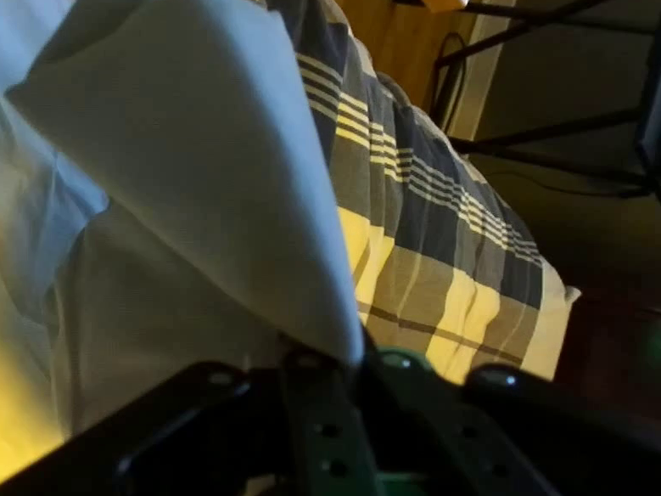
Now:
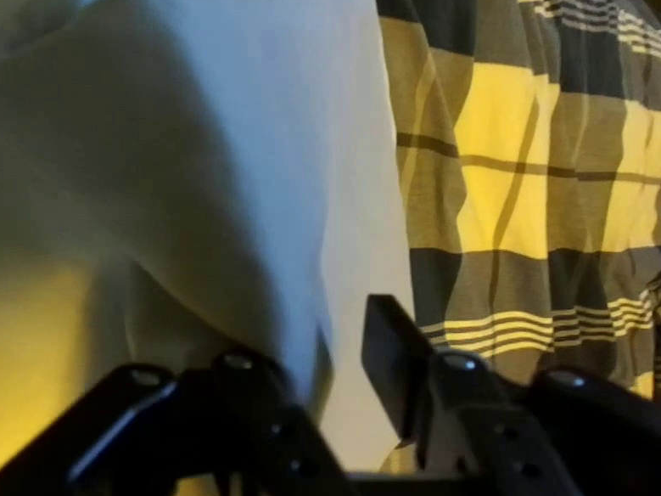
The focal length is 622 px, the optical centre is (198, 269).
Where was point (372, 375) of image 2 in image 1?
moved
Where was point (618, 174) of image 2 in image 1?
[437, 329]
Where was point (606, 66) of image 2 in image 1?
[442, 236]
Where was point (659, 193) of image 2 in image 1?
[475, 356]
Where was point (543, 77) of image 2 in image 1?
[379, 229]
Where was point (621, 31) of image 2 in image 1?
[462, 210]
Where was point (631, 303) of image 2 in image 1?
hidden
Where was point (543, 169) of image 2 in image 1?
[366, 307]
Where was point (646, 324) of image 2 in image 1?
hidden
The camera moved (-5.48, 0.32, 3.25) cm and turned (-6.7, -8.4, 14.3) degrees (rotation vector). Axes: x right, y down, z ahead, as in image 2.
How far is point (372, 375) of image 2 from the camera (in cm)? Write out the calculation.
Same point in image 1: it moved, so can't triangulate
Estimated depth ≈ 16.3 cm
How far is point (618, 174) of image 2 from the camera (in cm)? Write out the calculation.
Same point in image 1: (437, 329)
Lens distortion: small
With the camera's turn undone = (437, 329) rotated by (6.7, 8.4, -14.3) degrees = (547, 181)
Parallax in x = 547 − 618 = -71 px
Pixels from centre = 547 − 198 = 349 px
Depth = (focal length × move right − pixels from centre × move ahead) ÷ parallax = (622 × (-5.48) − 349 × 3.25) ÷ (-71) = (-3408.56 − 1134.25) ÷ (-71) = -4542.81 ÷ (-71) = 64.0 cm
